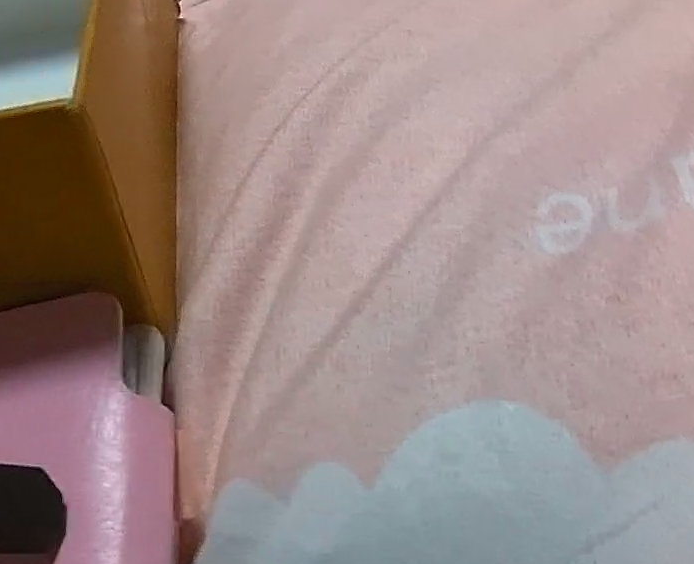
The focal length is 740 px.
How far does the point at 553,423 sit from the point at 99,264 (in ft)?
0.339

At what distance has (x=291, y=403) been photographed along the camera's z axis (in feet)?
0.516

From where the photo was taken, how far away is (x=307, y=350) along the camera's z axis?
165 millimetres

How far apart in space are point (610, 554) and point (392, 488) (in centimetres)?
4.2

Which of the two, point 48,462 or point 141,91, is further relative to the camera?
point 141,91

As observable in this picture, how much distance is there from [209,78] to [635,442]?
214 mm

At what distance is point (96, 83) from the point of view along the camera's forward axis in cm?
14.8

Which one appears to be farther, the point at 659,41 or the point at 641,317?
the point at 659,41

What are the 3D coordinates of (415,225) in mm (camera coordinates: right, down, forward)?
(16, -13, 171)

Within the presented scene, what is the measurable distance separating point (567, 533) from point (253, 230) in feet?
0.397

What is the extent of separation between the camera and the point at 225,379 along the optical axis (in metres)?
0.178

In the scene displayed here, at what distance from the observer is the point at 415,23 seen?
0.805ft

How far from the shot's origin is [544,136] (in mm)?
174

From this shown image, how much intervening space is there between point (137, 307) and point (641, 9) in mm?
179

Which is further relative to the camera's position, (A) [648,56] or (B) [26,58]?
(B) [26,58]

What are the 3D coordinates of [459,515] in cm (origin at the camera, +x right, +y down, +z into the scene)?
(2.0, 3.9, 12.3)

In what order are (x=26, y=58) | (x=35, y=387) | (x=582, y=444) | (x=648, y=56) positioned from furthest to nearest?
(x=26, y=58) > (x=648, y=56) > (x=35, y=387) > (x=582, y=444)

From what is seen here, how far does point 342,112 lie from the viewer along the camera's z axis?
218mm

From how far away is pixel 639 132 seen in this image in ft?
0.537

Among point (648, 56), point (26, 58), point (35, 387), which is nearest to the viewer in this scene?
point (35, 387)

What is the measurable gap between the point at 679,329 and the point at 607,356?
14 mm

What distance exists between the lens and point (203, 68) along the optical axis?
28.5cm

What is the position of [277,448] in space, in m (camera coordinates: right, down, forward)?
(-0.014, 0.034, 0.152)
